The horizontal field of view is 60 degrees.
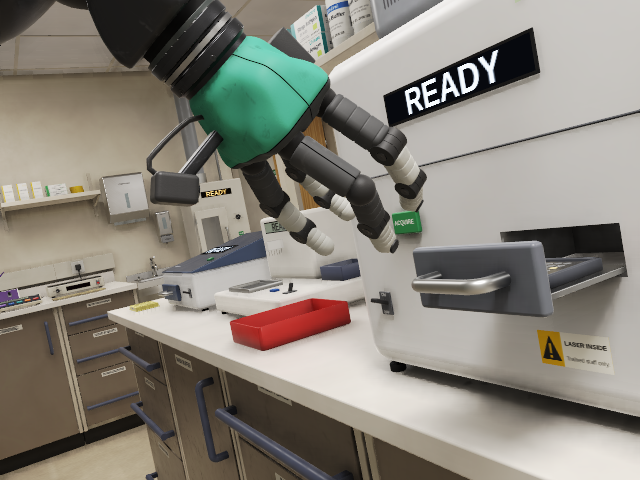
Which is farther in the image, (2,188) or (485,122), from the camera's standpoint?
(2,188)

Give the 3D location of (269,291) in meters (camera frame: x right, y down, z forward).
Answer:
(-0.124, 0.126, 1.350)

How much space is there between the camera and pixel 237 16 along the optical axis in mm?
3502

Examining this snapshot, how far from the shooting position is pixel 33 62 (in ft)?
11.896

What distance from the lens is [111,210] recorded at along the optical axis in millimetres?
3948

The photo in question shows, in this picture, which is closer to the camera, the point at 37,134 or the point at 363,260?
the point at 363,260

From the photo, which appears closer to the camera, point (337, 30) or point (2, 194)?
point (337, 30)

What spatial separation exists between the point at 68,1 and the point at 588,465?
0.479 meters

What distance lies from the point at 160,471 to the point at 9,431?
4.952 ft

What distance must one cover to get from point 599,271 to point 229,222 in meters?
3.941

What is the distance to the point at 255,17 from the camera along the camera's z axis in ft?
11.740

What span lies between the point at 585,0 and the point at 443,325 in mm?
352

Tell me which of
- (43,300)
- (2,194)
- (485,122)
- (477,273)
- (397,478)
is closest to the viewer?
(477,273)

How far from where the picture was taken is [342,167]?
0.324m

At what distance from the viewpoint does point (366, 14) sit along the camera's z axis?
1.368m

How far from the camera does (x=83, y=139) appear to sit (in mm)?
3998

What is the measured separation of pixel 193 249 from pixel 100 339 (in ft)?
3.638

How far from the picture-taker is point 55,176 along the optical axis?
389.3cm

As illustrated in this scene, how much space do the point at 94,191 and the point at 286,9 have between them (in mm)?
1762

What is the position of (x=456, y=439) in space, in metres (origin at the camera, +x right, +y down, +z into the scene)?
(0.127, 0.185, 0.511)

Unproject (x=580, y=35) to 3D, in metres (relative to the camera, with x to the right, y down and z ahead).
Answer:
(0.201, -0.158, 0.424)

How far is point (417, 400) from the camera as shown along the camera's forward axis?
0.625 metres

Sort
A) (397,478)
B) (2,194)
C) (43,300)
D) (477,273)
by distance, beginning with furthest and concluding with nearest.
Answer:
(2,194)
(43,300)
(397,478)
(477,273)
